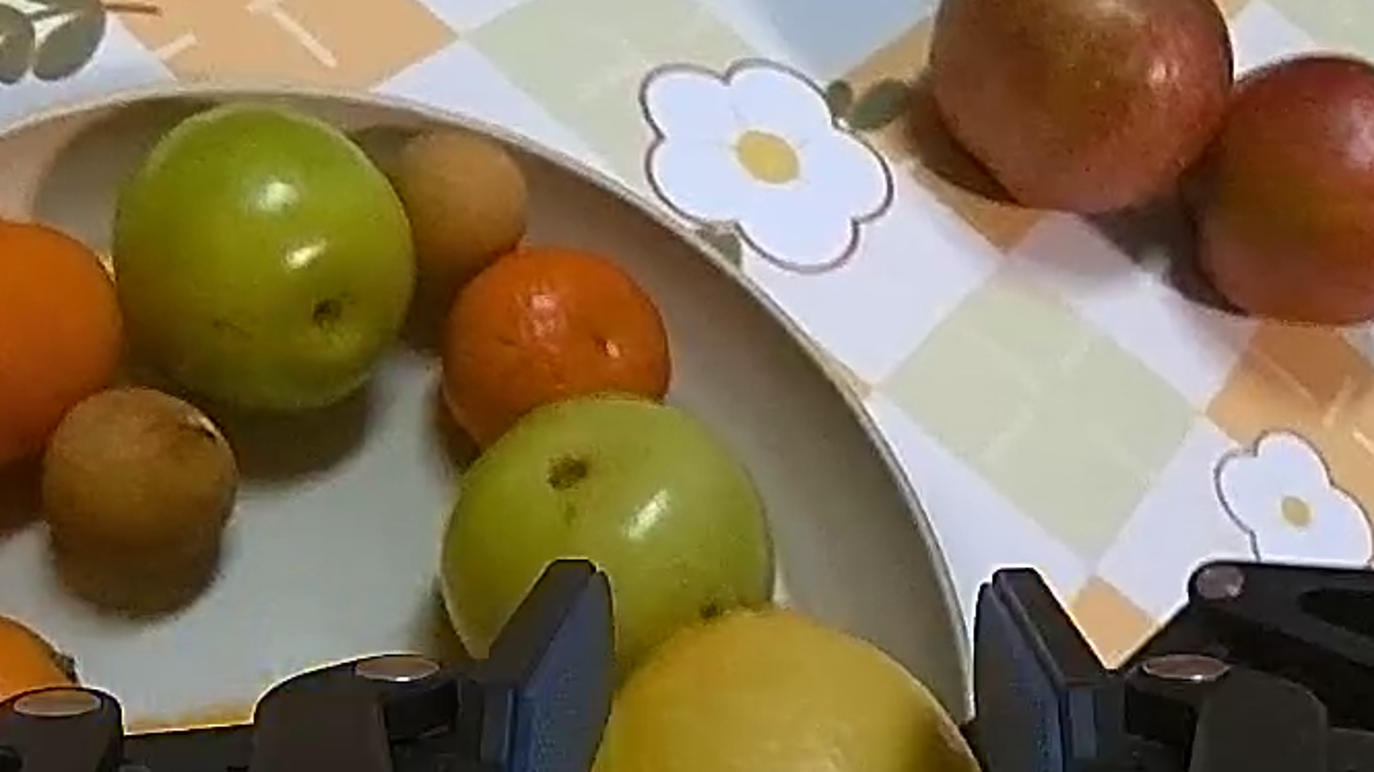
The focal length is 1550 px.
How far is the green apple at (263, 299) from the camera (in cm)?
22.9
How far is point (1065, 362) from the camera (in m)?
0.323
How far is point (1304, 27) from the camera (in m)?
0.450
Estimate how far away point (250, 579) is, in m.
0.220
